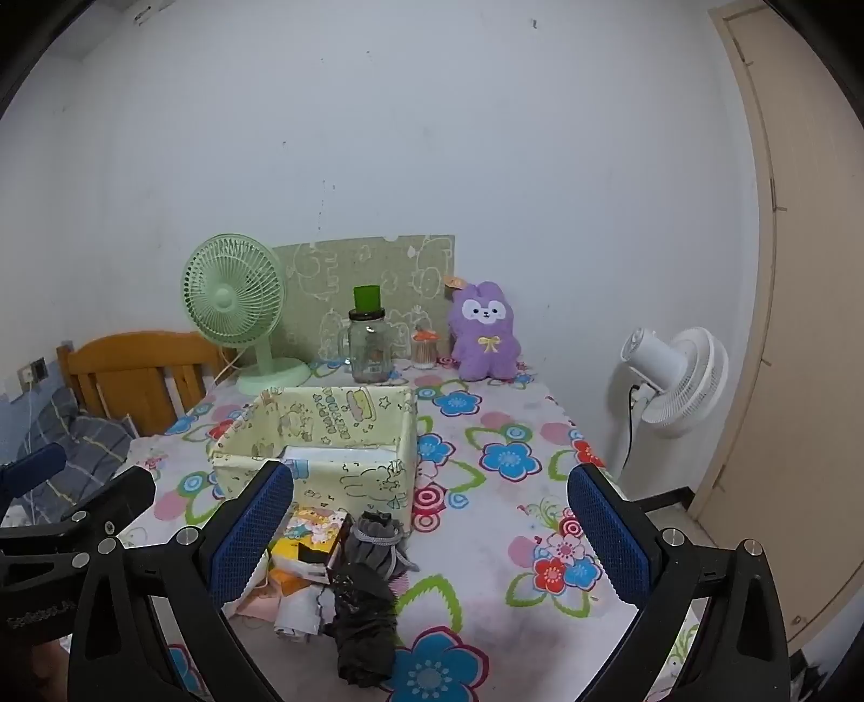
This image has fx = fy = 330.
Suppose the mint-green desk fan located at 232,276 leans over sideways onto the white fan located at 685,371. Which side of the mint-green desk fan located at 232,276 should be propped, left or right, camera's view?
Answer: right
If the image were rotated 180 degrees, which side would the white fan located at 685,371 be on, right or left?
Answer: left
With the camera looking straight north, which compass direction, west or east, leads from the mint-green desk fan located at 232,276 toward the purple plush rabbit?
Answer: east
